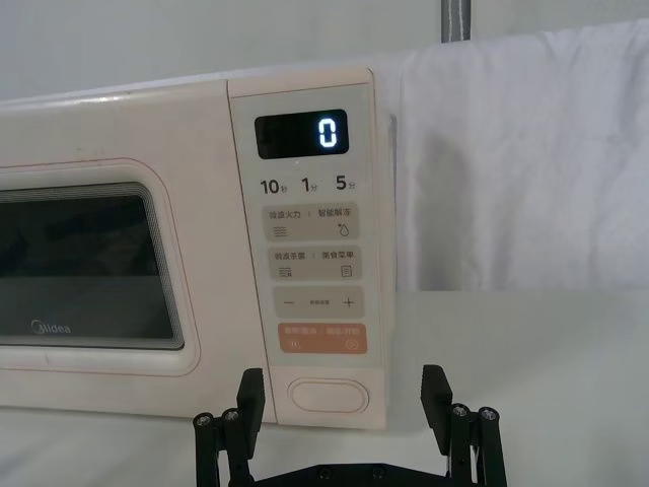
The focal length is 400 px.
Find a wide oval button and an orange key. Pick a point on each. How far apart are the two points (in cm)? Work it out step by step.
Wide oval button: pixel (327, 394), depth ≈ 27.6 cm
Orange key: pixel (322, 338), depth ≈ 26.1 cm
Offset in the image plane ≈ 4.2 cm
Depth offset = 27.6 - 26.1 = 1.5 cm
Total distance = √(offset in the image plane² + depth offset²) = √(4.2² + 1.5²) = 4.5 cm
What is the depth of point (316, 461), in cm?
27.7
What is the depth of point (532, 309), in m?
0.45
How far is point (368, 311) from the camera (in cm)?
25.0
